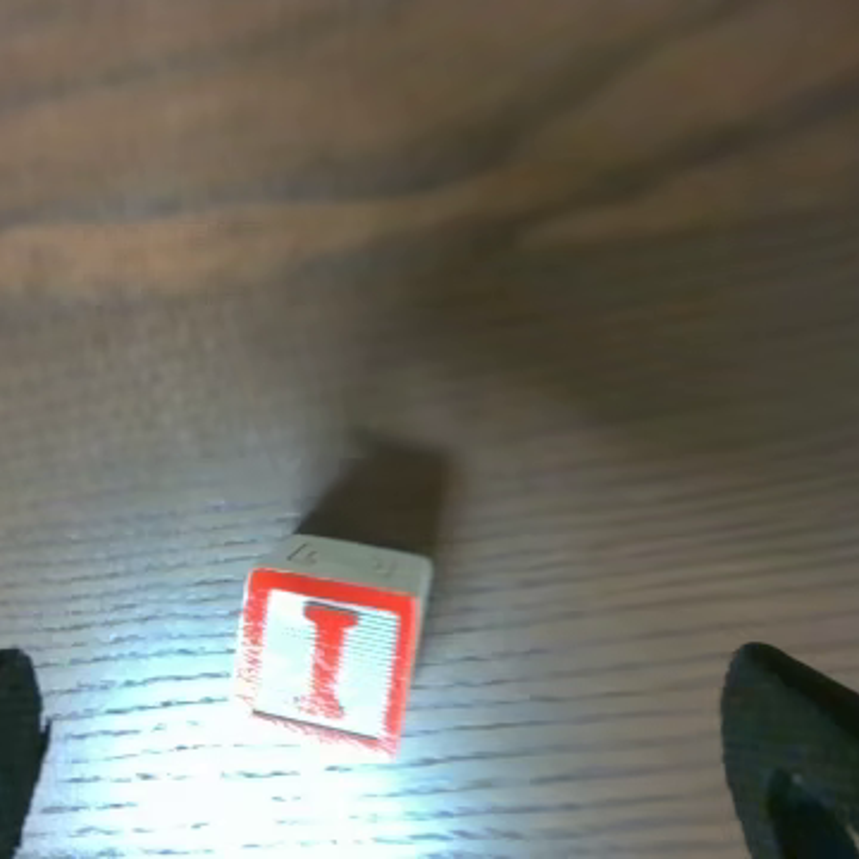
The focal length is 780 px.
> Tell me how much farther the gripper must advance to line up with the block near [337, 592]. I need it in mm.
~36 mm
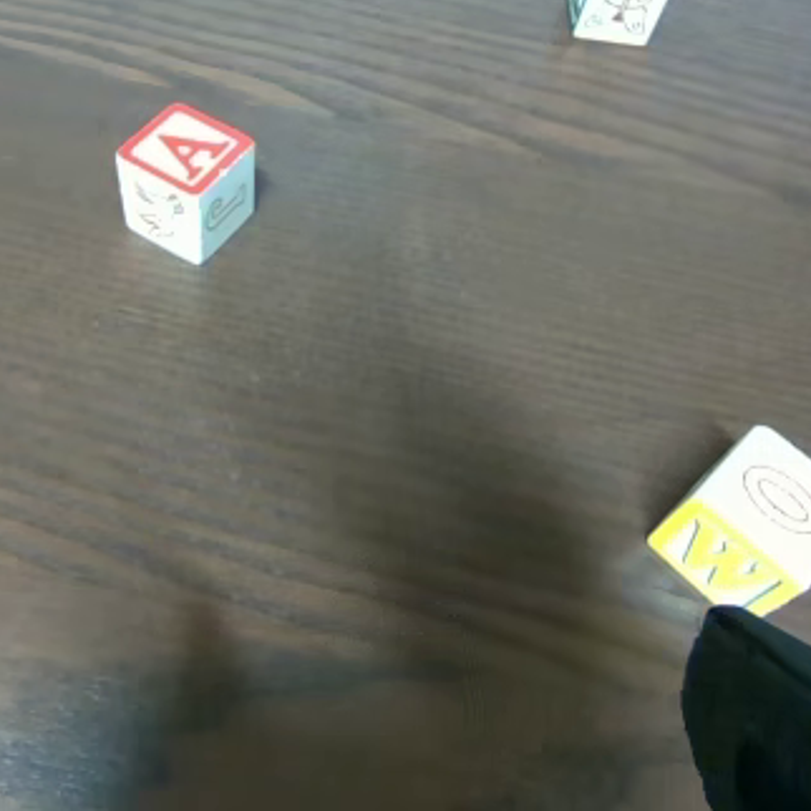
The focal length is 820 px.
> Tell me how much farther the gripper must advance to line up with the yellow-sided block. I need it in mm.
~83 mm
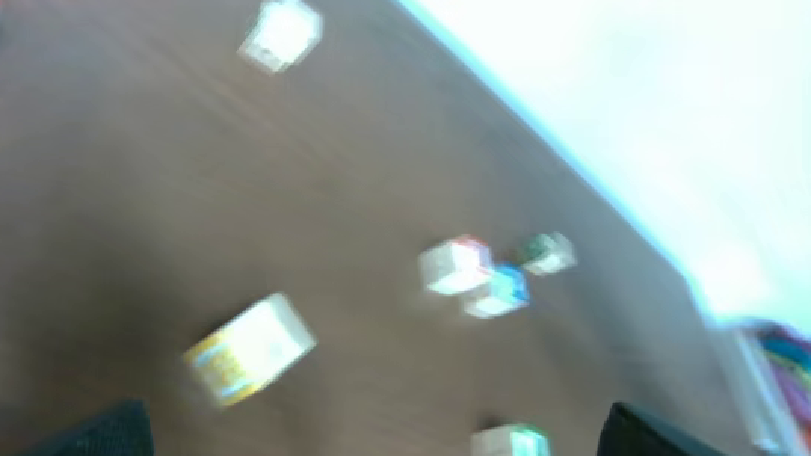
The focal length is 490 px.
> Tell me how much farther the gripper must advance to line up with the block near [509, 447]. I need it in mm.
~149 mm
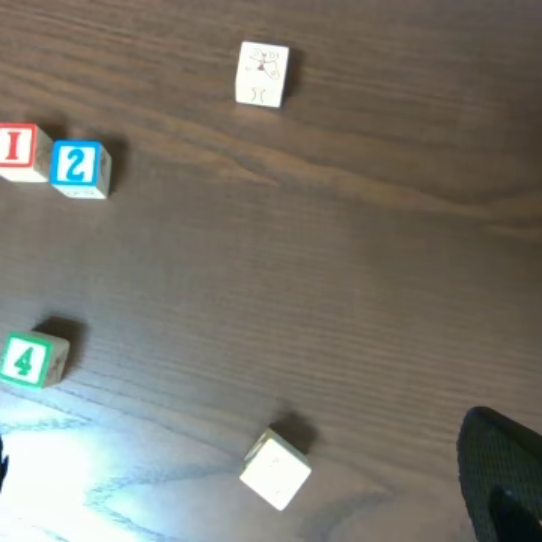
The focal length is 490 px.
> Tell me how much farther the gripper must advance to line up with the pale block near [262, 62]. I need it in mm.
~263 mm
